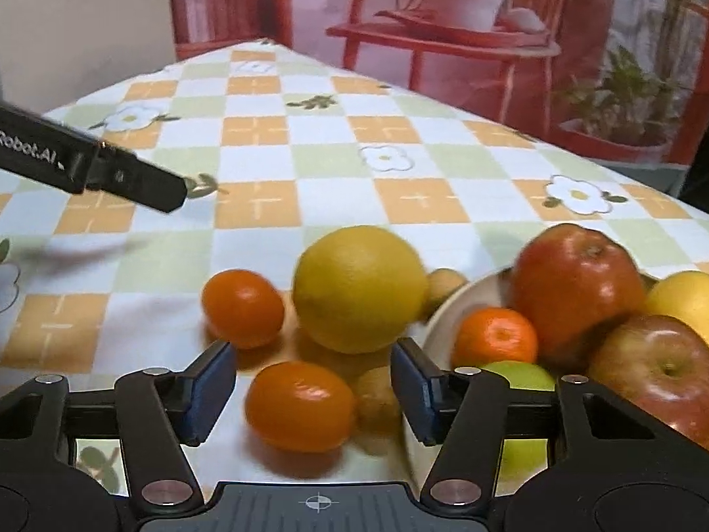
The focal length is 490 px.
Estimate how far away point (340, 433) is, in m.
0.166
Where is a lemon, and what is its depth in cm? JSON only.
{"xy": [694, 307], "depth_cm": 16.7}
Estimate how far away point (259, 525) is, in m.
0.052
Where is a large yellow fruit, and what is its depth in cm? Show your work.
Pixel: (359, 287)
Edge pixels: (291, 296), (429, 284)
Apparent span = √((429 - 291)² + (296 - 284)²) = 139 px
Actual span ≈ 5.9 cm
Distance = focal length · actual span / apparent span = 490 · 5.9 / 139 = 20.8 cm
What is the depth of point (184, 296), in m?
0.249
